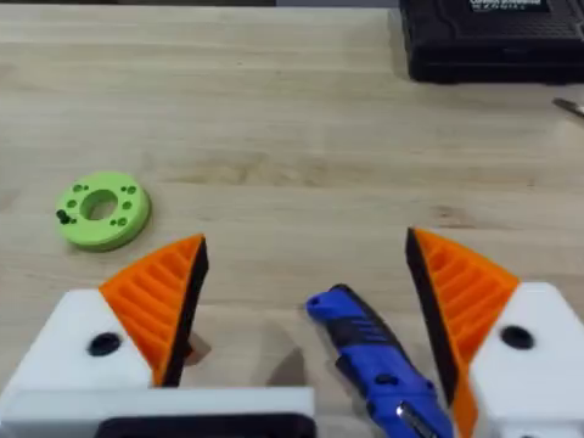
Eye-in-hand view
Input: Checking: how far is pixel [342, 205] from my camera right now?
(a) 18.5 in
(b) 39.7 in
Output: a
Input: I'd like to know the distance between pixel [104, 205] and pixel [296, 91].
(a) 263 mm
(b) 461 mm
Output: a
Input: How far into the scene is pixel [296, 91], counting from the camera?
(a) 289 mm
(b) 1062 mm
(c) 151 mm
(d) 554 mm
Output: d
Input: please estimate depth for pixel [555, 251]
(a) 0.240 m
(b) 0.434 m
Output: b
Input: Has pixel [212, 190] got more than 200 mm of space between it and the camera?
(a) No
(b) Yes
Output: b
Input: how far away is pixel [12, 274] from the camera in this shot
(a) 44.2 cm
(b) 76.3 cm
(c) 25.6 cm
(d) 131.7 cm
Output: a
